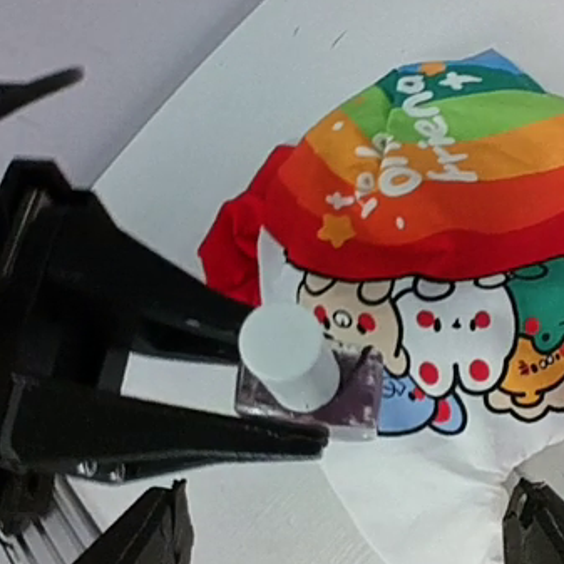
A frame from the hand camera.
Please give the three-axis offset from the jaws to the small bottle. (in millimeters) Answer: left: 11 millimeters, up: 5 millimeters and forward: 30 millimeters
